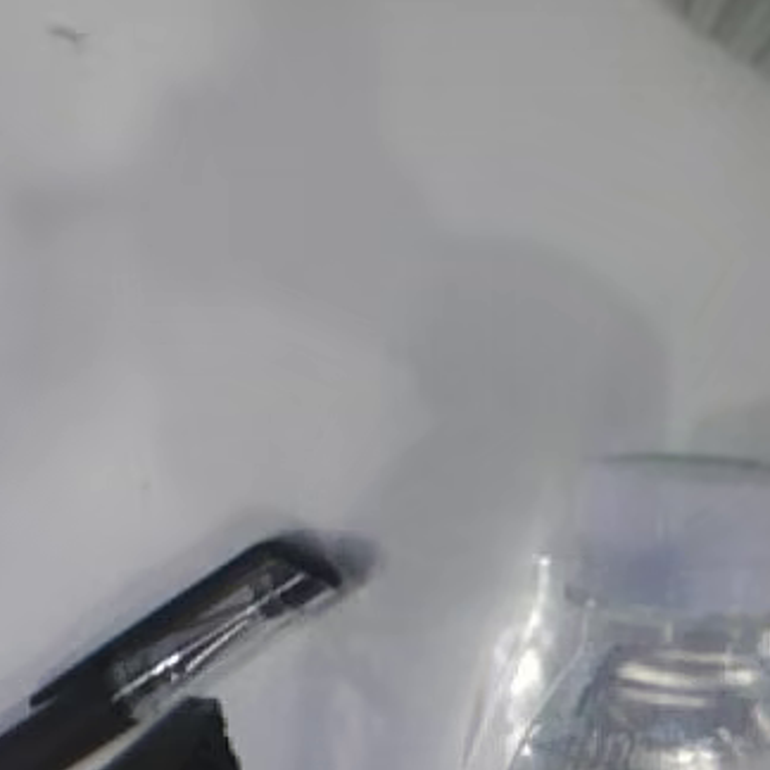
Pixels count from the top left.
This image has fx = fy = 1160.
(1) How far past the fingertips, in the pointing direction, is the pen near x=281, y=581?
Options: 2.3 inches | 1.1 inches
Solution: 2.3 inches
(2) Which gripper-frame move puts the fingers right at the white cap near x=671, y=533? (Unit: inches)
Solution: 0.7 inches right, then 0.2 inches up, then 1.3 inches forward
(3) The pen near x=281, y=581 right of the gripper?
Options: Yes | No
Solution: No
